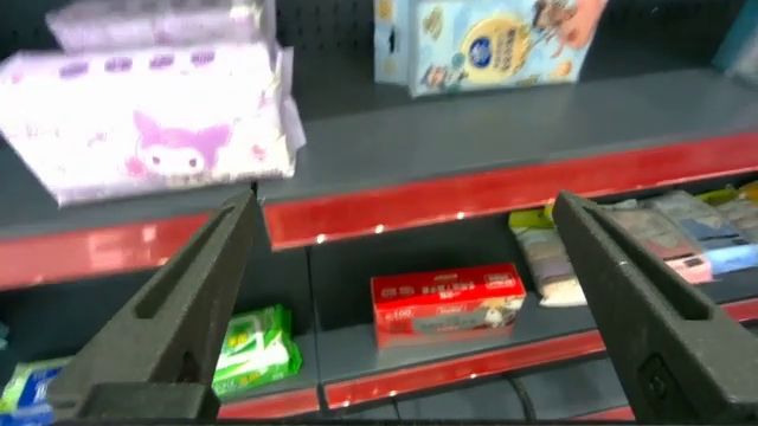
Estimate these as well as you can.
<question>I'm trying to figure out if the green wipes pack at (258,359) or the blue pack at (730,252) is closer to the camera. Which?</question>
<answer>The green wipes pack</answer>
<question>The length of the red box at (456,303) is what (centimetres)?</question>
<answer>About 23.5 centimeters</answer>
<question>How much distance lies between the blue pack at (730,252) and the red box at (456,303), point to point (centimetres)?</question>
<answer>About 57.4 centimeters</answer>
